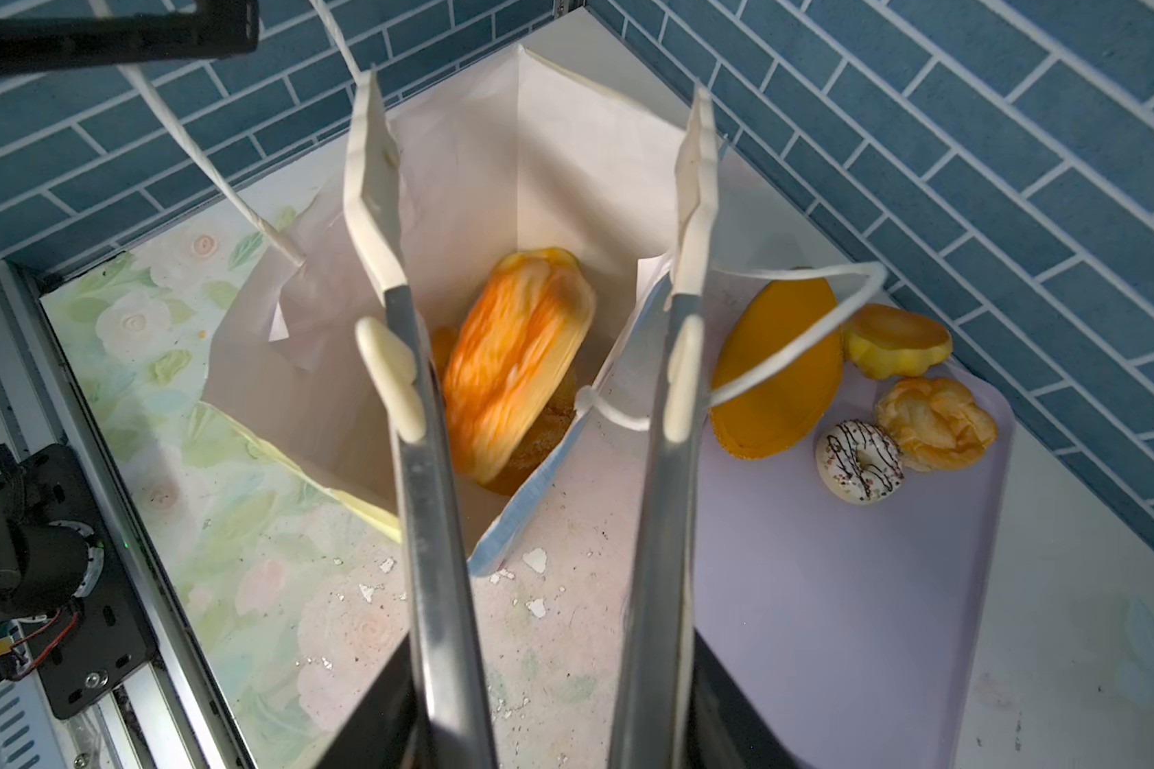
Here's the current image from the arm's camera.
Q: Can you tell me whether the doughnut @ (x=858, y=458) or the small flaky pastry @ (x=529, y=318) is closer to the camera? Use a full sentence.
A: In the comparison between the doughnut @ (x=858, y=458) and the small flaky pastry @ (x=529, y=318), the closer to the camera is the small flaky pastry.
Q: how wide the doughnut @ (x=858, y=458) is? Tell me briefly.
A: Width-wise, the doughnut @ (x=858, y=458) comes in at 69 millimeters.
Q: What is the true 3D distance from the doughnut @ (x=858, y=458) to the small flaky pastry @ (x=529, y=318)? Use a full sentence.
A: The small flaky pastry @ (x=529, y=318) lies at a distance from the doughnut @ (x=858, y=458) of about 350 millimeters.
